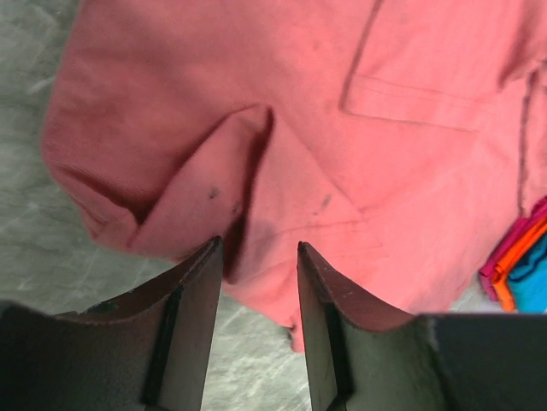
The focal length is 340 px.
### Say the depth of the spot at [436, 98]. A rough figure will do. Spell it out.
Twenty-three centimetres

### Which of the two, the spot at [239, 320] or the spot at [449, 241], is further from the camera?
The spot at [449, 241]

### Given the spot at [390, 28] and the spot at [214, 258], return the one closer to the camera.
The spot at [214, 258]

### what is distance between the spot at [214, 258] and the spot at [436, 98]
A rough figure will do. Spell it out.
Nineteen centimetres

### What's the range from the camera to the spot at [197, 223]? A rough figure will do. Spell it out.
Fifteen centimetres

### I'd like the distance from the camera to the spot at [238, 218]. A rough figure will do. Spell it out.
Sixteen centimetres

